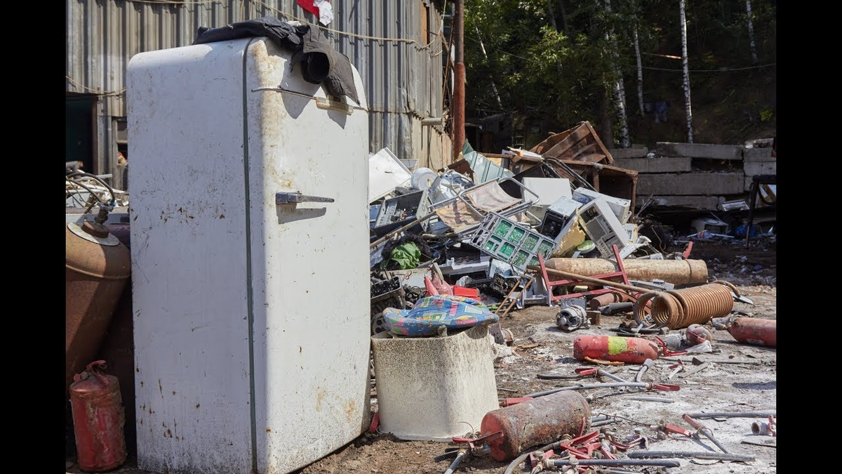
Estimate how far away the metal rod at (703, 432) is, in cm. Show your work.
Edge pixels: (682, 414), (729, 450)
Actual size ≈ 35.3 cm
Apparent size = √((729 - 682)² + (450 - 414)²) = 59 px
Focal length ≈ 720 px
Depth = focal length × actual size / apparent size = 720 × 35.3 / 59 = 430.8 cm
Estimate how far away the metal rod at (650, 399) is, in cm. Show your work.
Edge pixels: (626, 397), (674, 401)
Actual size ≈ 34.5 cm
Apparent size = √((674 - 626)² + (401 - 397)²) = 48 px
Depth = focal length × actual size / apparent size = 720 × 34.5 / 48 = 517.5 cm
